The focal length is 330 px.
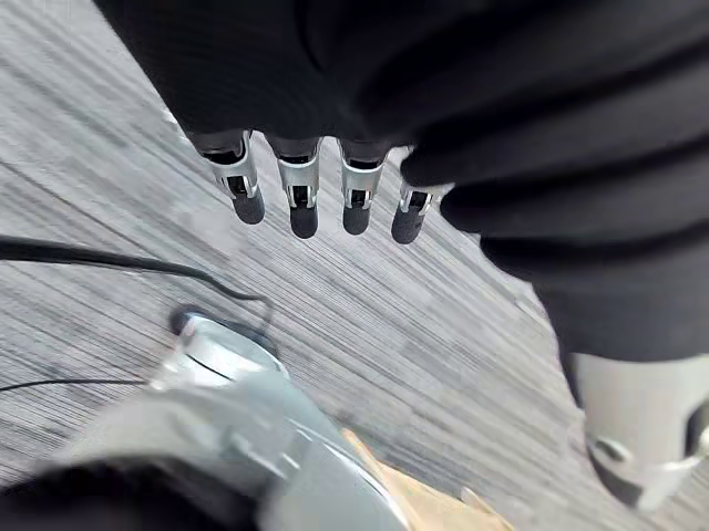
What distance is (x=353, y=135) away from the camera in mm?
69

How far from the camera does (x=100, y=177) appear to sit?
493 millimetres

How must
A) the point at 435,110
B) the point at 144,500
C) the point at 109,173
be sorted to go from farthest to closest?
the point at 109,173 > the point at 144,500 > the point at 435,110

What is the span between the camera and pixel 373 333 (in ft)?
2.200

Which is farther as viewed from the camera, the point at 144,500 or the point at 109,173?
the point at 109,173

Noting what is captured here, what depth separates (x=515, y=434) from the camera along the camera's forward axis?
0.804 metres

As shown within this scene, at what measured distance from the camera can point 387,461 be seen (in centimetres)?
70.1

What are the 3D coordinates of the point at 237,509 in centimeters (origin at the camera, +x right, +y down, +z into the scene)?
(-5.5, 10.3, 14.7)

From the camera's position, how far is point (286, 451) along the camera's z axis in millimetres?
183

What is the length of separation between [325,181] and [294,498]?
0.535 metres

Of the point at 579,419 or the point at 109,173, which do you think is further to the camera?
the point at 579,419

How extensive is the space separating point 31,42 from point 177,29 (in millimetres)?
671

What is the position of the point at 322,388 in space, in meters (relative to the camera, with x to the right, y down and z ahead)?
(-0.078, 0.219, 0.643)

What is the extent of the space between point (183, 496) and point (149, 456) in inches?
1.06

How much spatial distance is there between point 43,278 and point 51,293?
0.024 meters

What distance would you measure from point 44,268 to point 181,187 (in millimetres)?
218

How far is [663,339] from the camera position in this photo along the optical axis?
6.1 cm

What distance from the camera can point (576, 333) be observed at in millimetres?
71

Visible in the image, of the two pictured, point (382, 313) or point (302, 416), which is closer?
point (302, 416)

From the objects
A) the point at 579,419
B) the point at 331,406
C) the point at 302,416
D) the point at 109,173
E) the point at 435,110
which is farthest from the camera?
the point at 579,419

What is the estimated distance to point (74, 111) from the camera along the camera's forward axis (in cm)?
48.0

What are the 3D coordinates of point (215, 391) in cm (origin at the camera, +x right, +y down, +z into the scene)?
(-9.0, 7.1, 20.5)

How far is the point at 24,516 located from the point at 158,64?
17.3 cm
